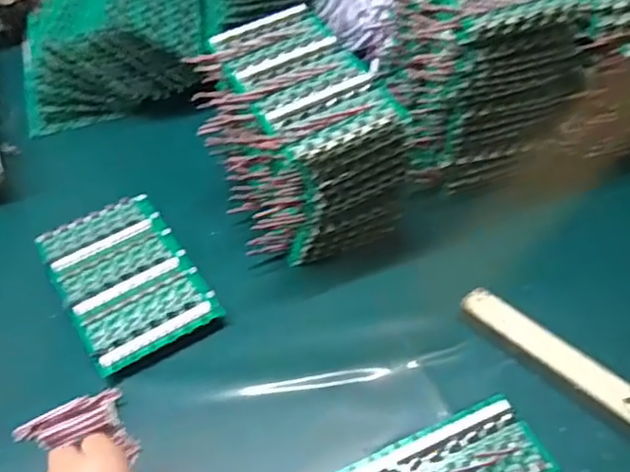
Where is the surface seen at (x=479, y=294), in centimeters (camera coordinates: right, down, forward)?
(13.8, 4.9, 54.0)

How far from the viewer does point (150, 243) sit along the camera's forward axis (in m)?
0.605

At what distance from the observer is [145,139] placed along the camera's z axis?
0.732 meters

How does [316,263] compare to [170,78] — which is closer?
[316,263]

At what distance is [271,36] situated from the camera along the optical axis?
1.953 feet

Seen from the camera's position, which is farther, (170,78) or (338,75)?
(170,78)

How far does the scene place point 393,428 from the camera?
1.624 ft

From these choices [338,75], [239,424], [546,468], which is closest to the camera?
[546,468]

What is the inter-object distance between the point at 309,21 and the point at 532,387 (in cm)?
38.4

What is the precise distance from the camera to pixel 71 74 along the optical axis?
2.377ft

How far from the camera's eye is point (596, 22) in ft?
1.908

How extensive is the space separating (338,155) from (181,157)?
9.57 inches

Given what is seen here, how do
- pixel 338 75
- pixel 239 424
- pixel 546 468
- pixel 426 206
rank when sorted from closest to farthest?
pixel 546 468, pixel 239 424, pixel 338 75, pixel 426 206

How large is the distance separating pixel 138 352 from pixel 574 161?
18.88 inches

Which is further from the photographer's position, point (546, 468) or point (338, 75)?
point (338, 75)

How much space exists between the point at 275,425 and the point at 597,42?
1.448ft

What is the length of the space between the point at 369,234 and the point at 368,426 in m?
0.184

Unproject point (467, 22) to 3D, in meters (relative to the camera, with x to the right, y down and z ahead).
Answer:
(0.129, -0.181, 0.542)

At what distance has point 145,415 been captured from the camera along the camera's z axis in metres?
0.499

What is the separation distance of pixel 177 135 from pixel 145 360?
30.0cm

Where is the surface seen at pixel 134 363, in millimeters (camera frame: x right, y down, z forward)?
(-147, 104, 523)

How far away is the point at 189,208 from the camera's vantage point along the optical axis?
64.2 centimetres

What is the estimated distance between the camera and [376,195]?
567mm
